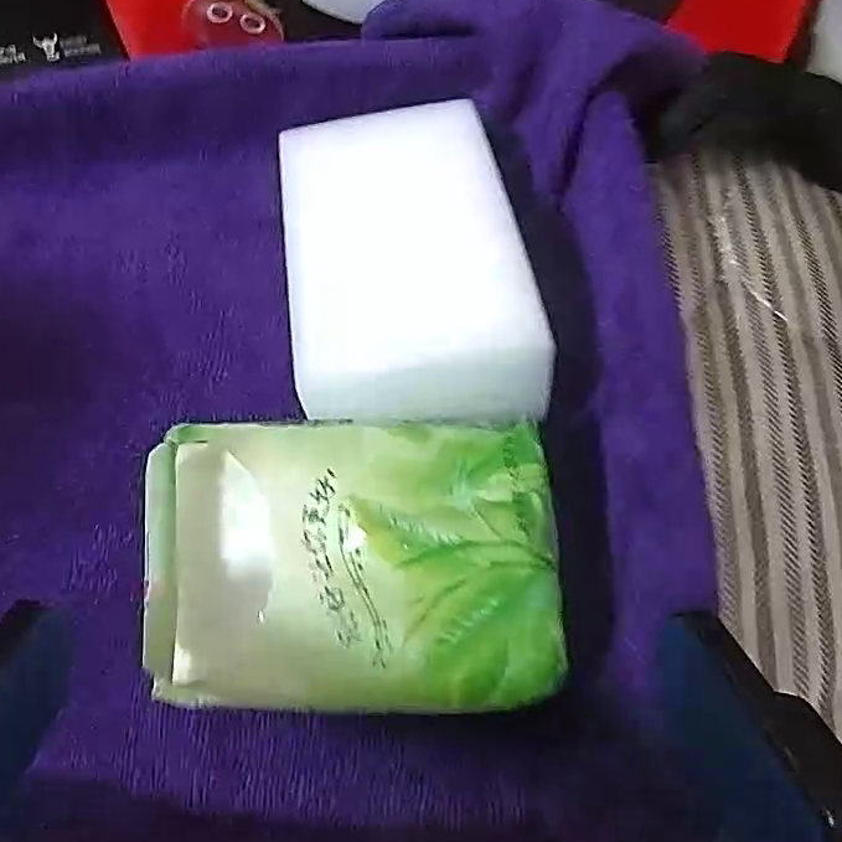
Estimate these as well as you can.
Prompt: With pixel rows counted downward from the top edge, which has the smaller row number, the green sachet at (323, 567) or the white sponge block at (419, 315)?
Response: The white sponge block

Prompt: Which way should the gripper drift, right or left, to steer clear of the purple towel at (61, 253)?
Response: Right

